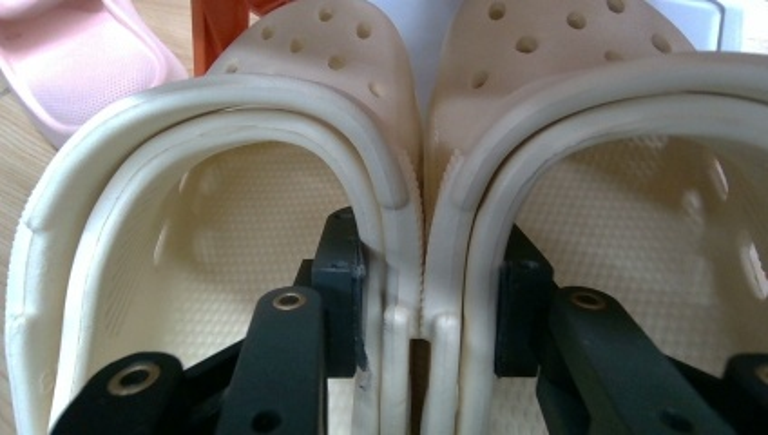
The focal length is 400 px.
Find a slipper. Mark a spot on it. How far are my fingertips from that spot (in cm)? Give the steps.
Where the fingertips would meet: at (414, 240), depth ≈ 11.2 cm
Slipper: at (191, 216), depth ≈ 15.8 cm
Ahead = object depth - fingertip depth = 15.8 - 11.2 = 4.6 cm
Right of the fingertips ≈ -8.6 cm
Down from the fingertips ≈ -0.7 cm
Distance = √(ahead² + right² + down²) = √(4.6² + (-8.6)² + (-0.7)²) = 9.8 cm
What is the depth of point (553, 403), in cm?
7.0
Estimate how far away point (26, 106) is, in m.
0.234
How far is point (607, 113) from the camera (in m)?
0.069
